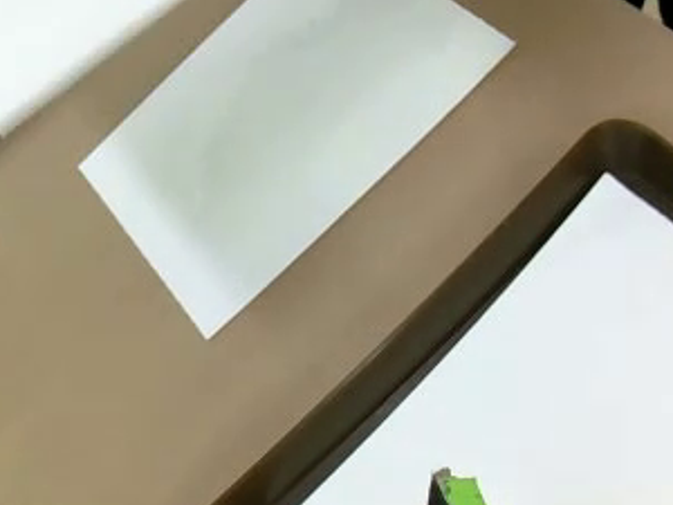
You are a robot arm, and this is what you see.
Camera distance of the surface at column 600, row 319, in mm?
Somewhere near 456 mm.
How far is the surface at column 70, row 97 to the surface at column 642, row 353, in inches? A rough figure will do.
I'd say 20 in.
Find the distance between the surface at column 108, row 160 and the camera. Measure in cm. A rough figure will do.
Roughly 64 cm from the viewpoint.
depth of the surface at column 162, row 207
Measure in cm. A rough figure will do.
About 60 cm from the camera.
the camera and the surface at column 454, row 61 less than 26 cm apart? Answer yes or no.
No.
